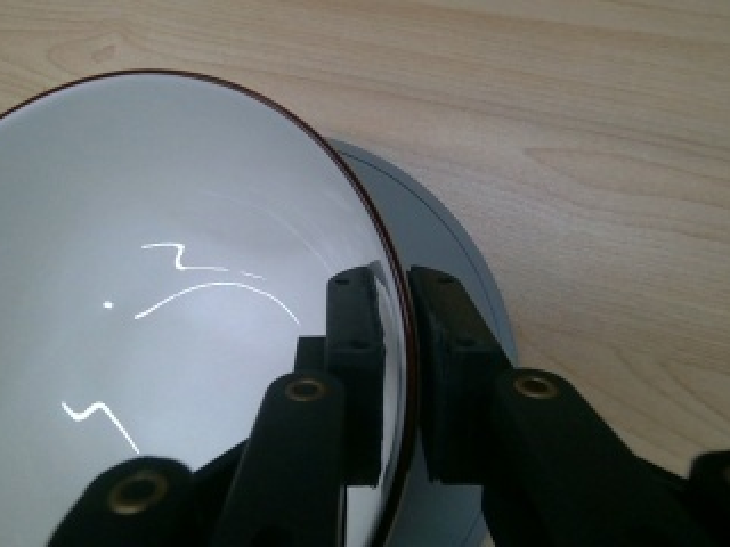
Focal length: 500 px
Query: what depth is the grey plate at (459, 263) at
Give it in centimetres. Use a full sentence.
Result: In this image, the depth of the grey plate at (459, 263) is roughly 14.6 cm.
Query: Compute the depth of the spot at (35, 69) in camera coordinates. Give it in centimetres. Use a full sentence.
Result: Measured from the camera, the spot at (35, 69) is 18.3 cm away.
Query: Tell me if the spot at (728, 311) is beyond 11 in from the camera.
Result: nope
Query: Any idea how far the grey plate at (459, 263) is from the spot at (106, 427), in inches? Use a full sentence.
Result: Between the grey plate at (459, 263) and the spot at (106, 427), the distance is 4.7 in.
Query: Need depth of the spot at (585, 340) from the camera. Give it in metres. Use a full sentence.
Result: Along the camera's viewing axis, the spot at (585, 340) is 0.145 m out.
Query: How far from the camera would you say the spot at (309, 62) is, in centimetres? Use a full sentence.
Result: Along the camera's viewing axis, the spot at (309, 62) is 17.1 cm out.
